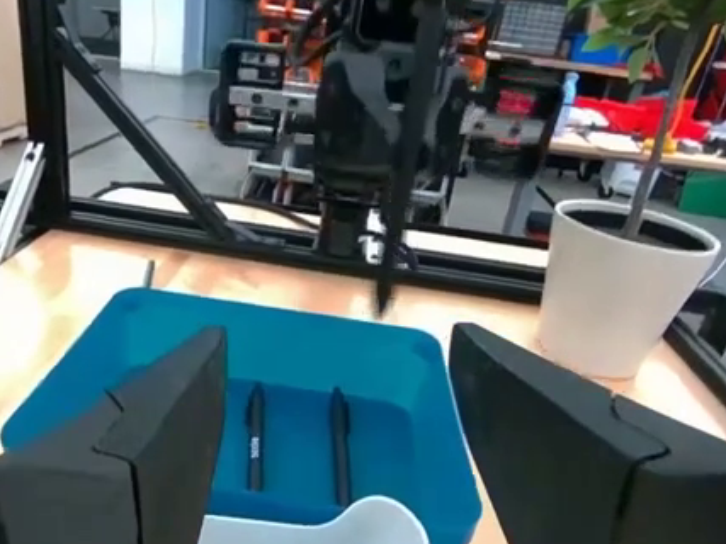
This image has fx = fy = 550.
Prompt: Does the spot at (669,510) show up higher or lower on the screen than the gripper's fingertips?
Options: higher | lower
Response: lower

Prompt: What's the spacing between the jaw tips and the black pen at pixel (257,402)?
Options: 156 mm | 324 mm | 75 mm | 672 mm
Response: 324 mm

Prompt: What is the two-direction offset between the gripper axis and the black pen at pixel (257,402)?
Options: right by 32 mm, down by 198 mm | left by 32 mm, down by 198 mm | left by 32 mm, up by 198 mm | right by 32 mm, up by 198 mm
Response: left by 32 mm, down by 198 mm

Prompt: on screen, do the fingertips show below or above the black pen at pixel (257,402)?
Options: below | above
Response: above

